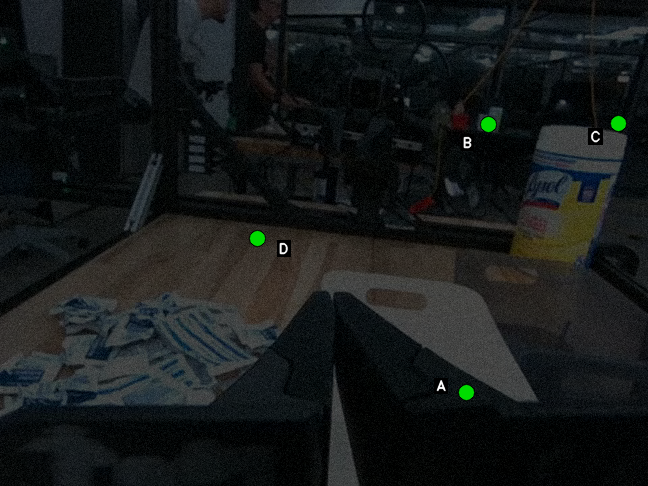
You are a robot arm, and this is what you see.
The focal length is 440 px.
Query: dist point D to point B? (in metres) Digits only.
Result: 3.88
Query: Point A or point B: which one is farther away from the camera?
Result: point B
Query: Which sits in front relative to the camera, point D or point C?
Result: point D
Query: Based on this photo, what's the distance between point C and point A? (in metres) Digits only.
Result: 5.22
